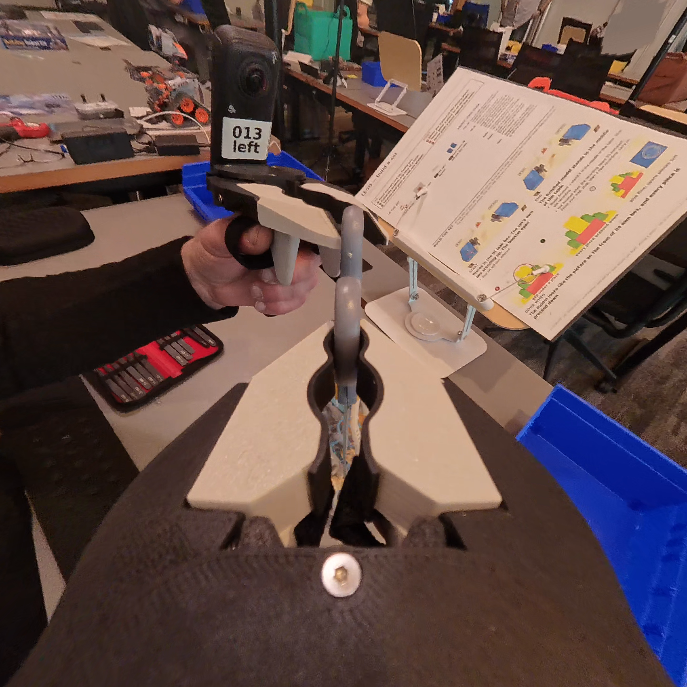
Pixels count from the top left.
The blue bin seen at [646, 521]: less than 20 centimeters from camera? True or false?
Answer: False.
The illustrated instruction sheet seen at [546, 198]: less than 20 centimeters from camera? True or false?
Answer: False.
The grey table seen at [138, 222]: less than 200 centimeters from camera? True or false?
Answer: True.
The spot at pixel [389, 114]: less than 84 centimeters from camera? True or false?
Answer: False.
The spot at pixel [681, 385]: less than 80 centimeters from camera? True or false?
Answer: False.
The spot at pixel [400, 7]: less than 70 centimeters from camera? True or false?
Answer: False.
